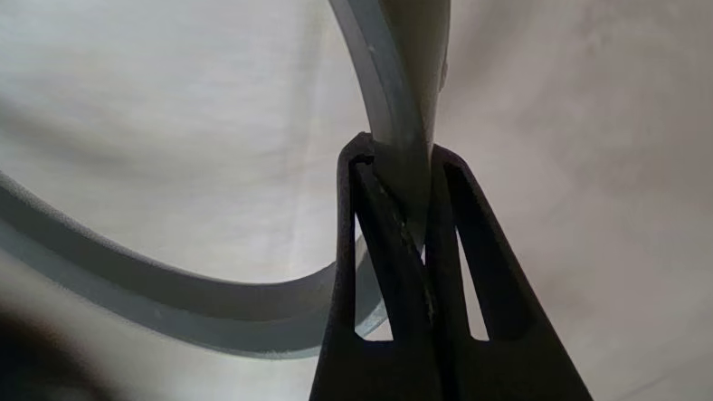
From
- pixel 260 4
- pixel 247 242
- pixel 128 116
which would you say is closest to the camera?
pixel 260 4

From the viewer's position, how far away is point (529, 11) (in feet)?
0.656

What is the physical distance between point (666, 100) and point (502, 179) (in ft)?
0.270

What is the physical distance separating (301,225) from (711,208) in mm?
219

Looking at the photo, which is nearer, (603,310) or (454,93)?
(454,93)

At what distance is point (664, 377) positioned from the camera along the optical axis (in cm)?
47.5

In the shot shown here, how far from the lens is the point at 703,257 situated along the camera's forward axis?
335mm

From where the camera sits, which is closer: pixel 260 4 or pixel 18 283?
pixel 260 4

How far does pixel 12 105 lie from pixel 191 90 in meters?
0.091

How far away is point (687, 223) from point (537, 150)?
110mm

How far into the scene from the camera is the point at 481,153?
0.270 m

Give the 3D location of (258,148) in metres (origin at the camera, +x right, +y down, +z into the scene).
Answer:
(-0.047, -0.025, 0.280)

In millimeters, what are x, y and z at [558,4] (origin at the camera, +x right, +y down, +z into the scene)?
(70, -68, 197)

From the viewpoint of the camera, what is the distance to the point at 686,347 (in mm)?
427

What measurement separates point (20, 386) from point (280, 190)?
0.281m

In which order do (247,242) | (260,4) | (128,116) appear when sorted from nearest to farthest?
1. (260,4)
2. (128,116)
3. (247,242)

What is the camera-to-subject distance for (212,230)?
348 millimetres

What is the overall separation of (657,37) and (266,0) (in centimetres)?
14.2

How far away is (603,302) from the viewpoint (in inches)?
15.23

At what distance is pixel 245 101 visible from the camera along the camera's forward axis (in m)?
0.254

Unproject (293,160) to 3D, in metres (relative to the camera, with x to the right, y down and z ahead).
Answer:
(-0.031, -0.020, 0.286)

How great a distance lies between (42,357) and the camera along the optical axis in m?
0.465
